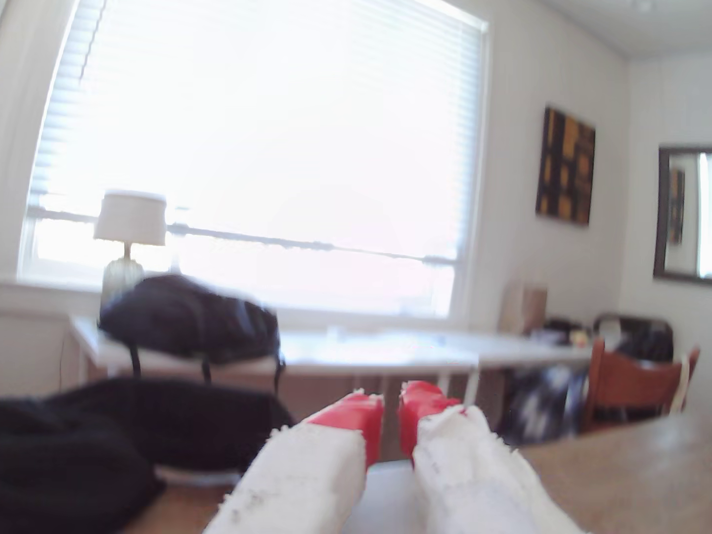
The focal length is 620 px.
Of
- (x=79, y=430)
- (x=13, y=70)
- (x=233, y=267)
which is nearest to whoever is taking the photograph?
(x=79, y=430)

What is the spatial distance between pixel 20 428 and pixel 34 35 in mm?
1324

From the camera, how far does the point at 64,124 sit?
4.519 feet

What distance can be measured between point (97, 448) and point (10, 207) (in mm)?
1141

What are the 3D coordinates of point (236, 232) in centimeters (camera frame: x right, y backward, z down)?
(-32.6, -164.7, -9.6)

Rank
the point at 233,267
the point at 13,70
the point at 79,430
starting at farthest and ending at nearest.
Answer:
the point at 233,267
the point at 13,70
the point at 79,430

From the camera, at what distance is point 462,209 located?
6.734 feet

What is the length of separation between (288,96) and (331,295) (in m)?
0.604

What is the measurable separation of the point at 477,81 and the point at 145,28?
3.909ft

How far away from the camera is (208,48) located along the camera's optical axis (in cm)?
157.7

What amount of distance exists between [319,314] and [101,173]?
752 mm

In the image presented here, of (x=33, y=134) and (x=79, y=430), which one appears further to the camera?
(x=33, y=134)

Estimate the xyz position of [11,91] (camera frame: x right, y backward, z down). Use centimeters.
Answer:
(-89.4, -128.6, -46.7)

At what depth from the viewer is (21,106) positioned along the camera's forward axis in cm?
130.5

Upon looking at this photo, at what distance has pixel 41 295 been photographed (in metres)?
1.360

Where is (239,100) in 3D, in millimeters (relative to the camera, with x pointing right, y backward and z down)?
(-324, -1629, -469)

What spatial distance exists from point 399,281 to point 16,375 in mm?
1201

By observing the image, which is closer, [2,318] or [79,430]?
[79,430]

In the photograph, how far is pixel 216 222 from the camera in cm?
161.6

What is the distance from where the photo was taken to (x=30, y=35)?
129.9 cm

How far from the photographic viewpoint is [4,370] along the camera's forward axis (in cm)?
131.0

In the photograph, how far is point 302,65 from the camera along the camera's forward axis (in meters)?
1.728

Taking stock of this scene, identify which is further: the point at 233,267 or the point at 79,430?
the point at 233,267
